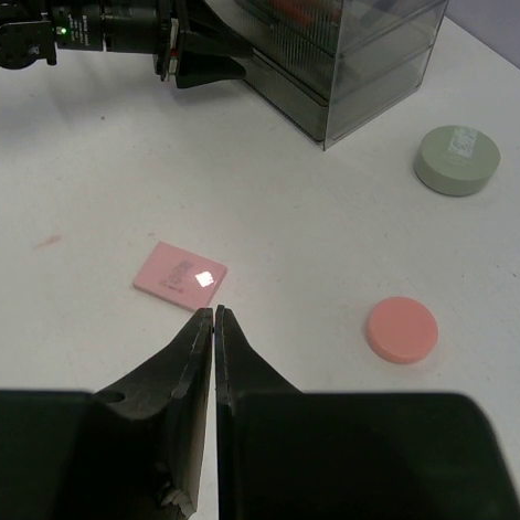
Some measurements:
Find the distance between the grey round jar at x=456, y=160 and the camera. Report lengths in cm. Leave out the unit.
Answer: 42.4
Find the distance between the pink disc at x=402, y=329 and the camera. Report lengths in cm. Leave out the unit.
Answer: 35.3
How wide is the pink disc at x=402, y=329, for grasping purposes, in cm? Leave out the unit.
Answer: 5.7
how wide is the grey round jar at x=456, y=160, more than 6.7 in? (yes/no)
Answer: No
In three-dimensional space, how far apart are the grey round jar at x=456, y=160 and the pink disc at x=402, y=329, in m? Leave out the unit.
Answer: 0.191
